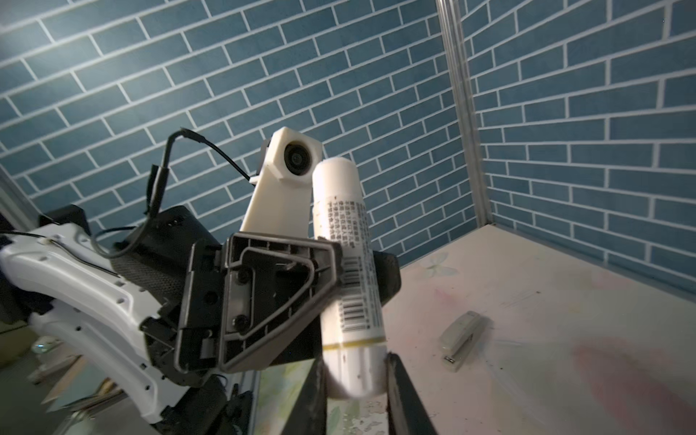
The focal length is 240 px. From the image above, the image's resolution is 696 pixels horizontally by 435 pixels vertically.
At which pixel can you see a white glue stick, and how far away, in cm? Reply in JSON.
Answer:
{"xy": [348, 241], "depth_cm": 10.0}

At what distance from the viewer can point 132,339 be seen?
232 mm

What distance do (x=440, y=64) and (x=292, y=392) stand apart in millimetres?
800

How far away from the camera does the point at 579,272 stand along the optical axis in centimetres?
47.8

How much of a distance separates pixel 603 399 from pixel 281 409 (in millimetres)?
487

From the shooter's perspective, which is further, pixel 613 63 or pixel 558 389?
pixel 613 63

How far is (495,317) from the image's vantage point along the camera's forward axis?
0.458 metres

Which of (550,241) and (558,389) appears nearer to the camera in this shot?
(558,389)

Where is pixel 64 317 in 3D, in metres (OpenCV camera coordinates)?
(-0.348, 0.100, 0.294)

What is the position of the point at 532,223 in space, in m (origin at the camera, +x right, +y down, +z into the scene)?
(0.462, -0.011, 0.636)

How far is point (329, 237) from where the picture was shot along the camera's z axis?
102 mm

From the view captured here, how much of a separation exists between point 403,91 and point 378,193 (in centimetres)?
25.3

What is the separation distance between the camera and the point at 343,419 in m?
0.400

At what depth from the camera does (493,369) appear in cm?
38.3

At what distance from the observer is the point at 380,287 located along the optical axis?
106 mm

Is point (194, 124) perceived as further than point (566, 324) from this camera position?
Yes

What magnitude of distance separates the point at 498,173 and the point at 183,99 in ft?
2.586

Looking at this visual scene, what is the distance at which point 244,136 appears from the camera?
574 mm
